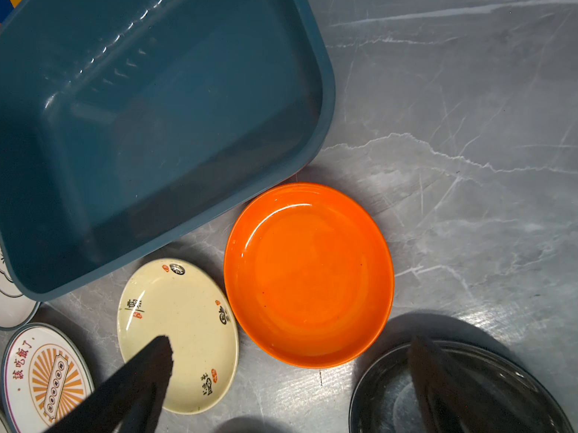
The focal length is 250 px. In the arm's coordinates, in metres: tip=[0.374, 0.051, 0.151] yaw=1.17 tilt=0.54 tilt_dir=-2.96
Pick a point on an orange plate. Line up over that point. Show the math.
Orange plate: pixel (308, 275)
Where the gripper would land: (334, 262)
Error right in the image ≈ -0.025 m
Error up in the image ≈ -0.014 m
Image right, in the arm's axes = (cos(yaw), sin(yaw)) = (cos(1.17), sin(1.17)) = (0.390, 0.921)
Image up, in the arm's axes = (-sin(yaw), cos(yaw)) = (-0.921, 0.390)
Move = error right × image right + error up × image up = -0.025 × (0.390, 0.921) + (-0.014) × (-0.921, 0.390) = (0.003, -0.028) m
Goal = tip + move = (0.374, 0.051) + (0.003, -0.028) = (0.377, 0.023) m
Distance to move = √(0.003² + (-0.028)²) = 0.028 m
Already lined up (within 0.02 m)? 0.028 ≥ 0.02, so no
